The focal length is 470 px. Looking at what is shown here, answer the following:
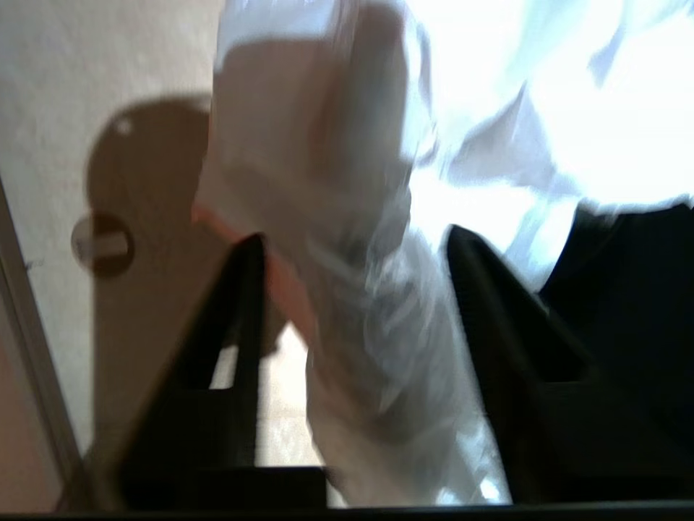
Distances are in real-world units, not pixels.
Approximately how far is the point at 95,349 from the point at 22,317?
0.237ft

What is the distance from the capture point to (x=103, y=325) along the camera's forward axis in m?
0.441

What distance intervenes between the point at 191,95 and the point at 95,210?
0.138 metres

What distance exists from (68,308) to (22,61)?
224 millimetres

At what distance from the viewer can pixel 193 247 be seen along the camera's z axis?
0.418 metres

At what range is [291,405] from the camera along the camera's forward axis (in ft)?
1.442

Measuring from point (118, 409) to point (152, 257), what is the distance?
0.165 metres

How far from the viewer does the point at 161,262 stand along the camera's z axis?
423 millimetres

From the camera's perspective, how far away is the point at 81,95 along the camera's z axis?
39.5cm

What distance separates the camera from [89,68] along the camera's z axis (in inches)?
15.34

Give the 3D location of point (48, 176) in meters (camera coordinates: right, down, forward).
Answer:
(-0.271, -0.076, 0.412)

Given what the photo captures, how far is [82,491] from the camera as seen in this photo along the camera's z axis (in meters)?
0.469

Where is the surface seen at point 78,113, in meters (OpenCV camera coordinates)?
(-0.234, -0.128, 0.398)

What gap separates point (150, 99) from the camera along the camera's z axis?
39.3cm

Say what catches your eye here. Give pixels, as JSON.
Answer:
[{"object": "new bag", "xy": [356, 303]}]
